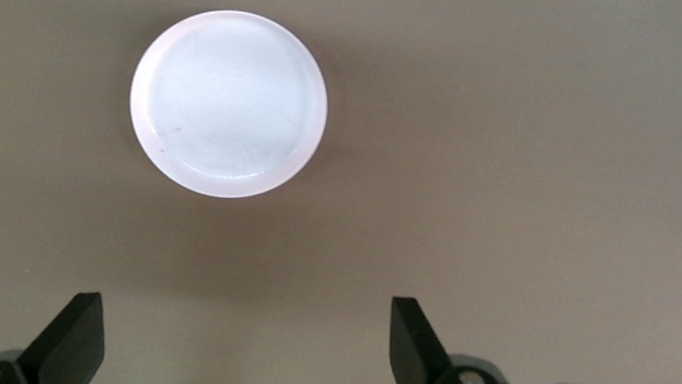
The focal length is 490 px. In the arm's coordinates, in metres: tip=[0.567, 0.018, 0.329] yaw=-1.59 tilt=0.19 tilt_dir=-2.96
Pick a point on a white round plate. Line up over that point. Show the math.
White round plate: at (231, 99)
Spot straight below the gripper: (255, 91)
Error right in the picture ≈ -0.024 m
Error up in the picture ≈ -0.007 m
Picture right, in the arm's axes = (cos(yaw), sin(yaw)) = (cos(-1.59), sin(-1.59)) = (-0.019, -1.000)
Picture up, in the arm's axes = (-sin(yaw), cos(yaw)) = (1.000, -0.019)
Move = error right × picture right + error up × picture up = -0.024 × (-0.019, -1.000) + (-0.007) × (1.000, -0.019) = (-0.007, 0.024) m
New position = tip + move = (0.567, 0.018) + (-0.007, 0.024) = (0.560, 0.042) m
Length of the move = √((-0.007)² + 0.024²) = 0.025 m
Lined up to begin with (within 0.02 m)? 0.025 ≥ 0.02, so no
